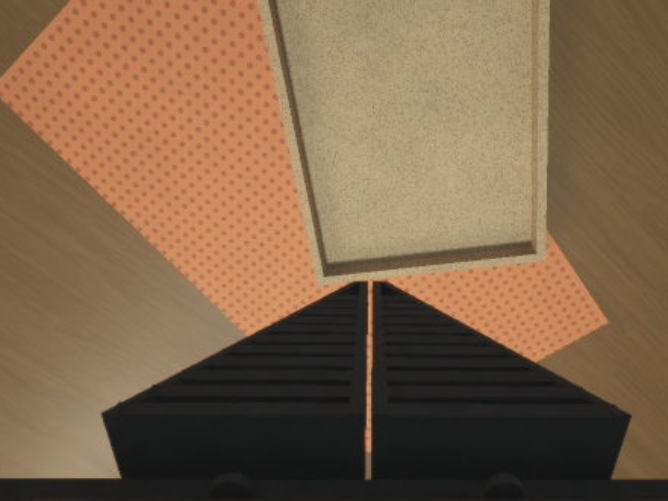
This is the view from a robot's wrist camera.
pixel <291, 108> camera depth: 28.0 cm
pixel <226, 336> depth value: 38.1 cm
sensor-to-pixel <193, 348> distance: 39.1 cm
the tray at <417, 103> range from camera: 27.6 cm
